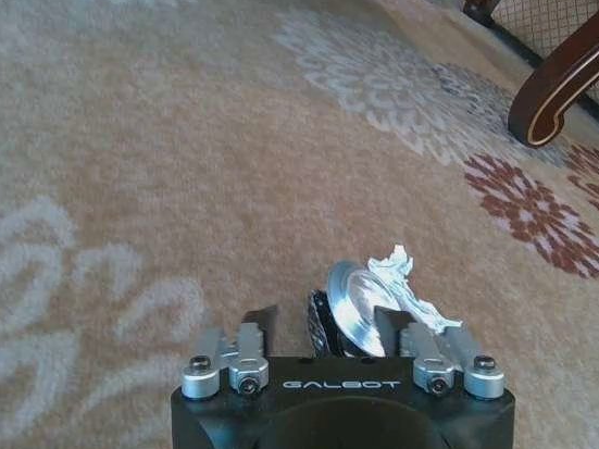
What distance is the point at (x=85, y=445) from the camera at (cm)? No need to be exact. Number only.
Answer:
17
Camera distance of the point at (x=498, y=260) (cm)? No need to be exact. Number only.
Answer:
40
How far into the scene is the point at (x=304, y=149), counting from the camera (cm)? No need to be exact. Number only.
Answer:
40
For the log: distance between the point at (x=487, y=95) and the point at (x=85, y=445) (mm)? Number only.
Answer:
864
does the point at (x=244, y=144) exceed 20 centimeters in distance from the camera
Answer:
yes
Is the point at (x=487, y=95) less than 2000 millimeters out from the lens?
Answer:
yes
